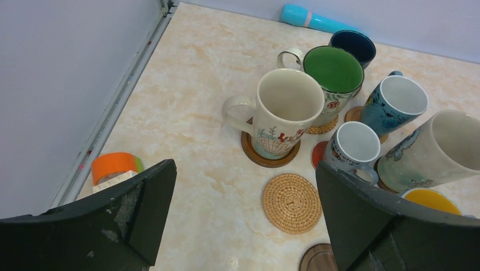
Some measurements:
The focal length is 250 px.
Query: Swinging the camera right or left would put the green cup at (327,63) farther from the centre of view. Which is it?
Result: left
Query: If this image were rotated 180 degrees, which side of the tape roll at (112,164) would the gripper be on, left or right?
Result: left
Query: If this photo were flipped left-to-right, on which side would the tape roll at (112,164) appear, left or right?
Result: right
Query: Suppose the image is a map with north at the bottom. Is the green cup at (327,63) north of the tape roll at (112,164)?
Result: no
